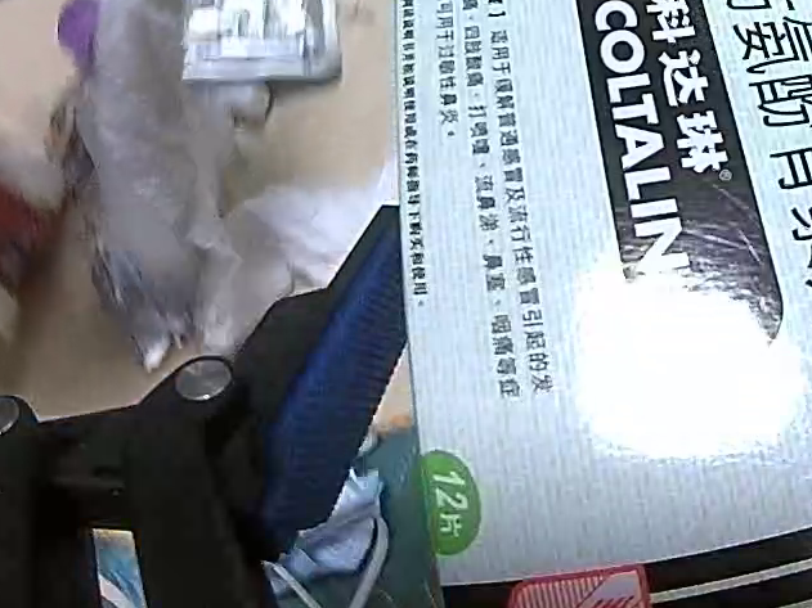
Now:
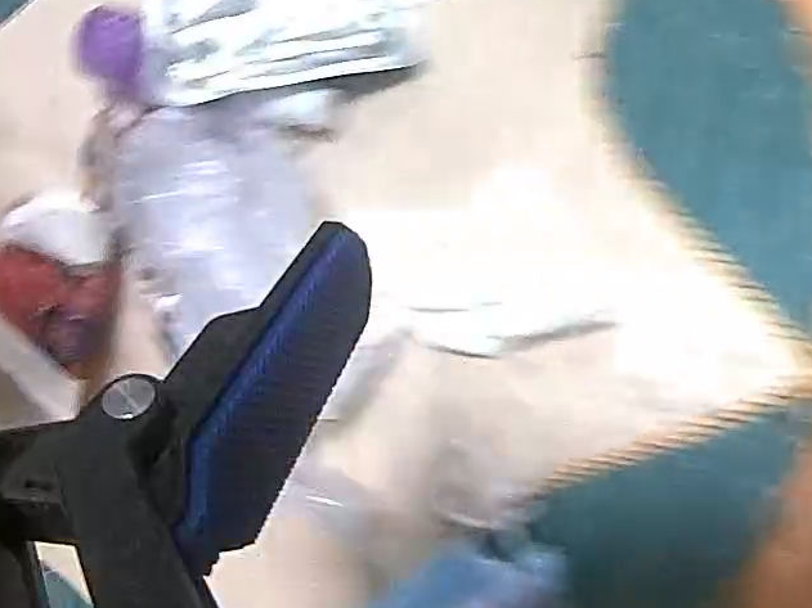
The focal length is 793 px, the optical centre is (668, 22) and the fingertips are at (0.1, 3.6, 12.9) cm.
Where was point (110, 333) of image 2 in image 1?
[52, 266]
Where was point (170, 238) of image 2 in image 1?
[118, 193]
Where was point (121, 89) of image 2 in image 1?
[90, 65]
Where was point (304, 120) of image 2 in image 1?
[243, 109]
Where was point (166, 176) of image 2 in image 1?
[122, 141]
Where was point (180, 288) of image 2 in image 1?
[120, 235]
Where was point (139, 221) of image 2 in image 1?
[93, 176]
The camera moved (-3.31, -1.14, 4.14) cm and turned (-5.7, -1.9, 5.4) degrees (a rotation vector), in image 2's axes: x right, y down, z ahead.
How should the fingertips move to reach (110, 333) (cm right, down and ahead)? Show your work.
Same point in image 1: (52, 266)
Lens distortion: too large to triangulate
Depth by eye ≈ 21.6 cm
Right of the camera ≈ -20.1 cm
Down from the camera ≈ 11.2 cm
Offset = (right, down, depth) - fingertips = (-20.1, 11.2, 21.6) - (0.1, 3.6, 12.9) = (-20.2, 7.6, 8.7) cm
Between the fingers? no
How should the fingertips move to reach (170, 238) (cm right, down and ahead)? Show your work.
Same point in image 1: (118, 193)
Lens distortion: too large to triangulate
Depth by eye ≈ 19.7 cm
Right of the camera ≈ -14.9 cm
Down from the camera ≈ 6.5 cm
Offset = (right, down, depth) - fingertips = (-14.9, 6.5, 19.7) - (0.1, 3.6, 12.9) = (-15.0, 2.9, 6.8) cm
Between the fingers? no
